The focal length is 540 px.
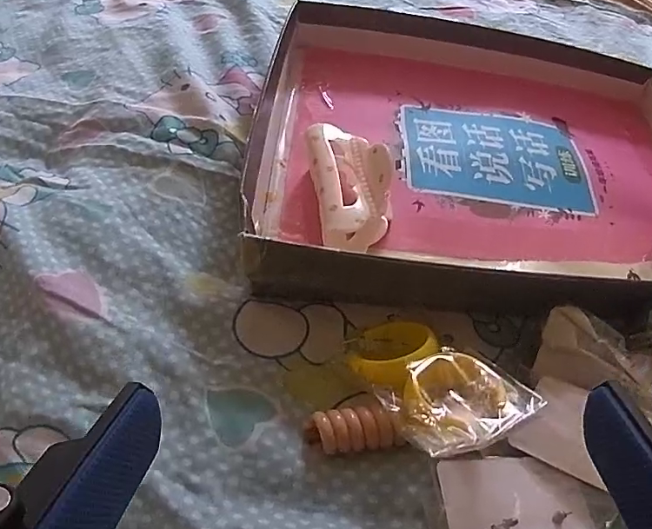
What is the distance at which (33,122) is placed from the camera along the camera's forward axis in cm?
30.6

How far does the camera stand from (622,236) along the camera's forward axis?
288 mm

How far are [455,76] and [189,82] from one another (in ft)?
0.62

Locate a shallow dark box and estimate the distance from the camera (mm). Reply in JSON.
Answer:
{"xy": [483, 294], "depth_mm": 230}

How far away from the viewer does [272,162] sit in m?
0.29

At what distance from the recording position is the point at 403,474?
191 mm

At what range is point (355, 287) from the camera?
233mm

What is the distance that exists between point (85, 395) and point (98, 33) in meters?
0.31

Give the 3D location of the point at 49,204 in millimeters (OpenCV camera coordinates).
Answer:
(-142, -29, 248)

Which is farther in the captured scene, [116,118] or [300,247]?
[116,118]

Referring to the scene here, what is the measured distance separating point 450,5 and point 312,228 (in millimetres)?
322

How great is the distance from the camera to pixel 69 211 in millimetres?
246

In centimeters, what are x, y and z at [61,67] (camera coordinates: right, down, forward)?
(-20.0, -14.4, 34.5)

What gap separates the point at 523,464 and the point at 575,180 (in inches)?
7.66

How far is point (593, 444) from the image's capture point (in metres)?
0.10

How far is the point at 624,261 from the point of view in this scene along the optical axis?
27.7 cm

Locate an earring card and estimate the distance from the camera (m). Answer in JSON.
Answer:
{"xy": [514, 518], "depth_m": 0.170}

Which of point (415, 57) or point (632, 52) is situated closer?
point (415, 57)

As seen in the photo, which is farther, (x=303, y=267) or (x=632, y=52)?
(x=632, y=52)
